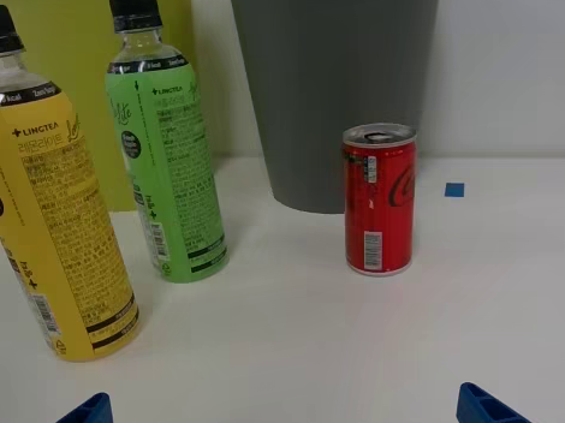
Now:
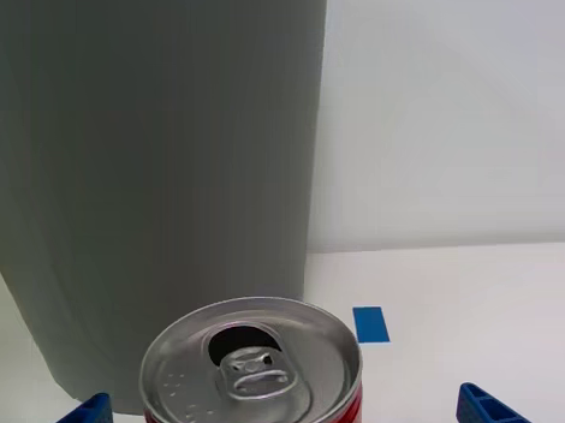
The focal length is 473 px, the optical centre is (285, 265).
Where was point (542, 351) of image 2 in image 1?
[560, 206]
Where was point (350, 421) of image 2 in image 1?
[409, 150]
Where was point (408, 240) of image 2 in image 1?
[498, 153]
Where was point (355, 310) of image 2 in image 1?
[447, 184]
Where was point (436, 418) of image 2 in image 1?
[477, 225]
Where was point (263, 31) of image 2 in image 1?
[400, 15]
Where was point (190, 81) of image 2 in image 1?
[365, 39]
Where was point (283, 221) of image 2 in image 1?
[403, 113]
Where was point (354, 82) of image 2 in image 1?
[465, 40]
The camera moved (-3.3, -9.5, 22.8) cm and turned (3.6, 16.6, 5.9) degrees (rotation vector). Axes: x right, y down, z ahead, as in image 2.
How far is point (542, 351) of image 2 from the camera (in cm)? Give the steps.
Match in image 1: (560, 206)
Lens distortion: small
With the camera's turn undone = (560, 206) rotated by (-3.6, -16.6, -5.9) degrees = (393, 223)
Disparity in x = 393 - 542 = -149 px
Pixels from centre = 393 - 285 = 108 px
Depth = (focal length × move right - pixels from centre × move ahead) / disparity = (473 × (-3.3) - 108 × 22.8) / (-149) = (-1560.9 - 2462.4) / (-149) = -4023.3 / (-149) = 27.0 cm
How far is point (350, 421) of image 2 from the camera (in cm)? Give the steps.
Match in image 1: (409, 150)
Lens distortion: small
With the camera's turn undone = (409, 150) rotated by (-3.6, -16.6, -5.9) degrees = (258, 179)
Disparity in y = 179 - 421 = -242 px
Pixels from centre = 179 - 265 = -86 px
Depth = (focal length × move down - pixels from centre × move ahead) / disparity = (473 × (-9.5) - (-86) × 22.8) / (-242) = (-4493.5 - (-1960.8)) / (-242) = -2532.7 / (-242) = 10.5 cm
